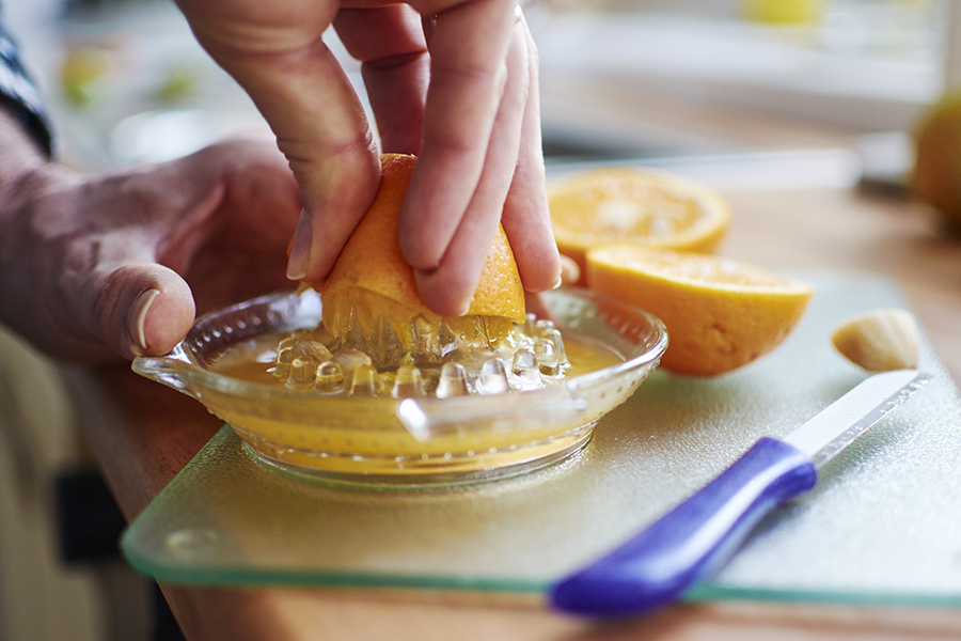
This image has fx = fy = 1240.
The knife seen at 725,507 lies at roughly 363 mm from the camera.
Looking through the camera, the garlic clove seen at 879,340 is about 497 mm away.
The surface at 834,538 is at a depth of 375 mm.
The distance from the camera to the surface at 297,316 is 519 mm.
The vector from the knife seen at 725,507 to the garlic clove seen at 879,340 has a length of 167 mm.
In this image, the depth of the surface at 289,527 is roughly 380 mm.
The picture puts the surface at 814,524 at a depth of 382 mm.
